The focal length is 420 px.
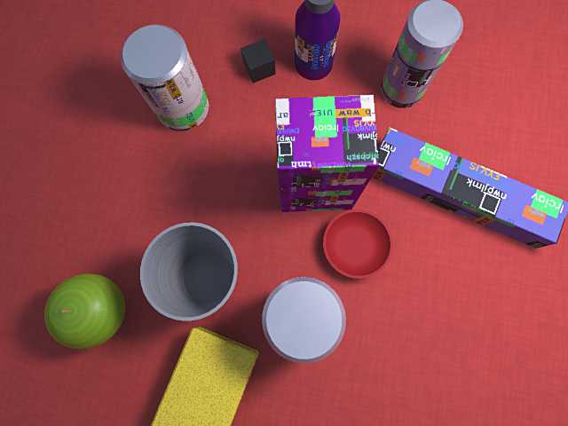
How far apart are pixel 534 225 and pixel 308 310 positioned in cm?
26.9

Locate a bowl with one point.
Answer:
(358, 243)

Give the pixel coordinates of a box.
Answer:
[470, 190]

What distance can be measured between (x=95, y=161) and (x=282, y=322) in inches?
12.57

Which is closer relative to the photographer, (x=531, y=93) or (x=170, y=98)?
(x=170, y=98)

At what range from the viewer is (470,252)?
48.6cm

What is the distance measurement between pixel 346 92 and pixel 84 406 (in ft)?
1.556

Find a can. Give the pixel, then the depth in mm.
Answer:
(165, 76), 407 mm

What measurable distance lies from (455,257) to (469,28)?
301mm

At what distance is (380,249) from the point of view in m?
0.480

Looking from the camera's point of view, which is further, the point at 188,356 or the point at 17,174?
the point at 17,174

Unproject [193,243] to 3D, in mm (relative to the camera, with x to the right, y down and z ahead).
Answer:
(-96, 33, 450)

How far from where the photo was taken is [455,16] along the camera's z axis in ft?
1.313

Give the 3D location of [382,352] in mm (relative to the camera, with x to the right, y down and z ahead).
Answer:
(109, 154, 464)

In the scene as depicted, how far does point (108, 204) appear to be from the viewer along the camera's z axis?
0.506m

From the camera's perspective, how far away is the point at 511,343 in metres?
0.464

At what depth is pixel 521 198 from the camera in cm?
45.6

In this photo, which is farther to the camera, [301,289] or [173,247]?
[173,247]

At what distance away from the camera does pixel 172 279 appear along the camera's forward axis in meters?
0.451

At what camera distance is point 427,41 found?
396 millimetres
